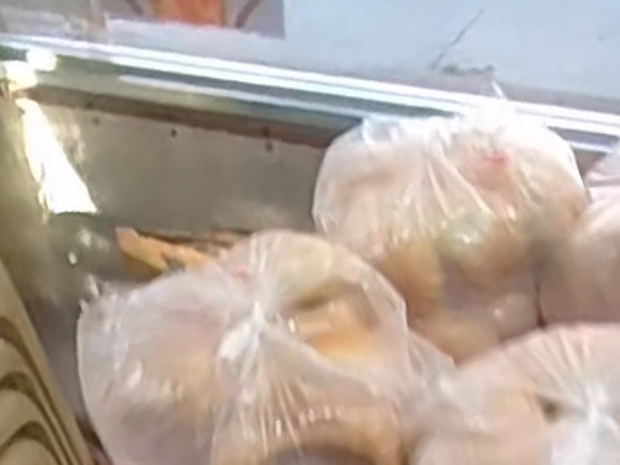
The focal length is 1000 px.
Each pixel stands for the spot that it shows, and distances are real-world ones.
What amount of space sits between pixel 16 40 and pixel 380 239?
2.154 ft

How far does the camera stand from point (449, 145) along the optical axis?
81.0 centimetres

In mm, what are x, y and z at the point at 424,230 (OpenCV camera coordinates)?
(87, -1, 752)

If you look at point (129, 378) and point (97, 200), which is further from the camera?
point (97, 200)

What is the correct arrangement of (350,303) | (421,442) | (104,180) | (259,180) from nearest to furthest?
(421,442), (350,303), (259,180), (104,180)

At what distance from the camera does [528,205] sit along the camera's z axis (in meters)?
0.780

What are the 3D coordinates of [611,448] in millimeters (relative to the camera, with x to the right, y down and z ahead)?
(162, 116, 518)

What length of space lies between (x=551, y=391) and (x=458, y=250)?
0.203 meters

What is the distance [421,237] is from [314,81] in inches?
16.29

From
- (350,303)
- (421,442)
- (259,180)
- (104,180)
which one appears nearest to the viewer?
(421,442)

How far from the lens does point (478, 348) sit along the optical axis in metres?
0.788

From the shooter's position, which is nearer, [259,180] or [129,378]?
[129,378]

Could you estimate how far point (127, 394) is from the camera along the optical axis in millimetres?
613

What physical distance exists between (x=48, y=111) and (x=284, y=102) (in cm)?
28.6

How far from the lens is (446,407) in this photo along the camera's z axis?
0.560 m

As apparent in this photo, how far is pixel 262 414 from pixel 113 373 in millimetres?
106

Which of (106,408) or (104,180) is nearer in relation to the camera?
(106,408)

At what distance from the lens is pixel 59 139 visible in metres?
1.240

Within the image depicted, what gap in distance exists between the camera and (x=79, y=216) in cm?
130.5

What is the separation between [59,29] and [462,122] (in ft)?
1.951

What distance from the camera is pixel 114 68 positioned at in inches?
47.46

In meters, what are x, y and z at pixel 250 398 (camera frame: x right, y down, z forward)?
(-0.034, 0.097, 0.583)

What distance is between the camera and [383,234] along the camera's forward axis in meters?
0.757
